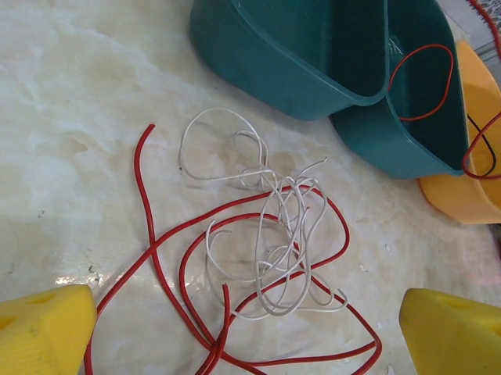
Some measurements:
From the fingertips, the distance to the yellow tub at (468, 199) comes to 36.0 cm.
